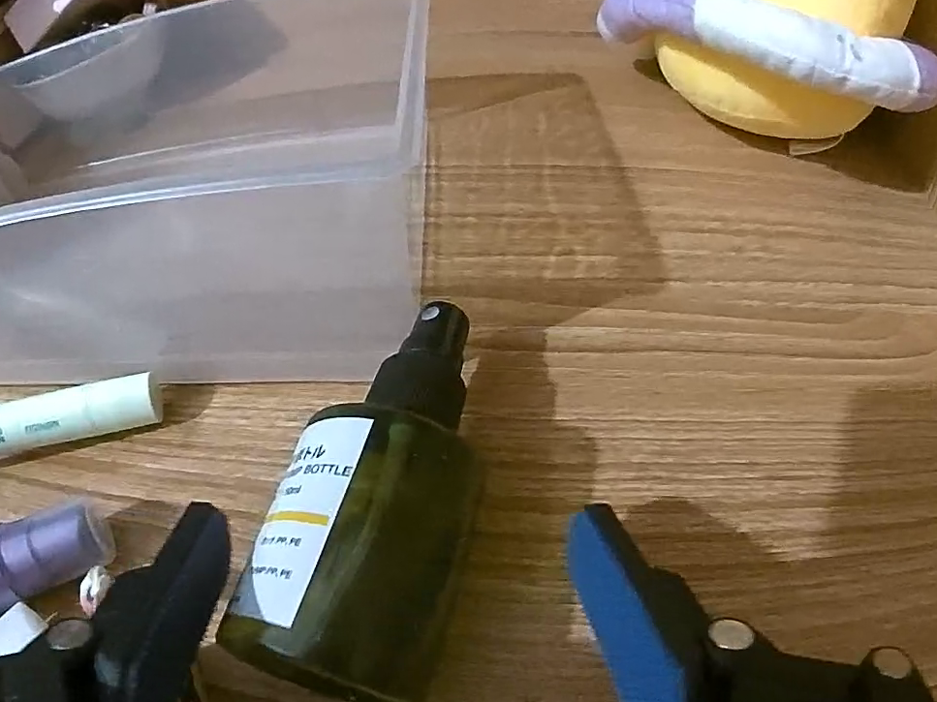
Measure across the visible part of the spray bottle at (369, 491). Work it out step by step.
Real size: about 3.7 cm
Edge pixels: (291, 460), (470, 532)
Apparent size = sqrt((470 - 291)^2 + (532 - 460)^2) = 193 px
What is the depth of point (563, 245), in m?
0.20
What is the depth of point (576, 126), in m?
0.25
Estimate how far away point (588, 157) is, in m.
0.23
